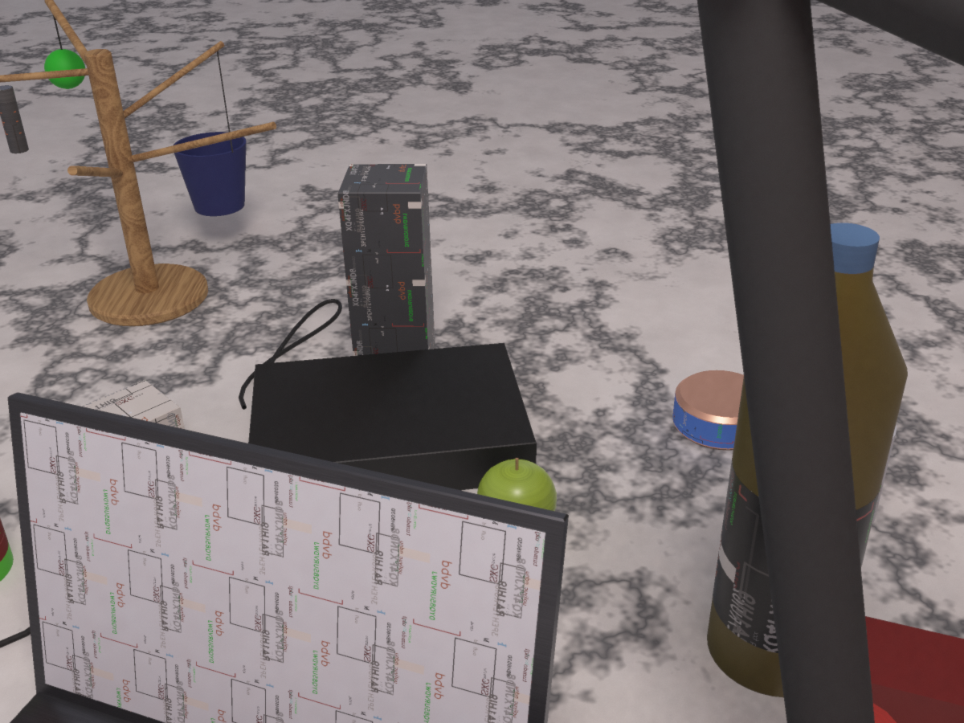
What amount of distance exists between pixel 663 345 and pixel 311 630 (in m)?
0.583

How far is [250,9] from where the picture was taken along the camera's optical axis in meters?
2.380

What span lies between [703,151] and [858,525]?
1.027m

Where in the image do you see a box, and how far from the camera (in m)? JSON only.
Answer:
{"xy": [398, 412], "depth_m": 0.880}

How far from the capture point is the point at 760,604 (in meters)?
0.635

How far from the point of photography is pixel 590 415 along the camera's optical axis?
3.103 feet

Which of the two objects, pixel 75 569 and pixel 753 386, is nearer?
pixel 753 386

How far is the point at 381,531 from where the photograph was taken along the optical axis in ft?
1.754

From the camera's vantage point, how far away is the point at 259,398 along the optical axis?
90.1 cm

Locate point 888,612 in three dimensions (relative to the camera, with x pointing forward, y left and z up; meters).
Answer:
(0.730, -0.292, -0.180)

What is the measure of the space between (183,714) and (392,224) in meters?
0.456

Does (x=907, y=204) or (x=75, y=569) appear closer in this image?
(x=75, y=569)

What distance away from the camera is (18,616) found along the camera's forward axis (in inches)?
29.13

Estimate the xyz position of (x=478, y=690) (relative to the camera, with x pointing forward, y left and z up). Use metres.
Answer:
(0.543, 0.002, -0.175)

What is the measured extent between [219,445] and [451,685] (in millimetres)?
181

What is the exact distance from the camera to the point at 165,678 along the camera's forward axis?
621 mm

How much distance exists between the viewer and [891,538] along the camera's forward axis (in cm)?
79.6

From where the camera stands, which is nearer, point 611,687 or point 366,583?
point 366,583
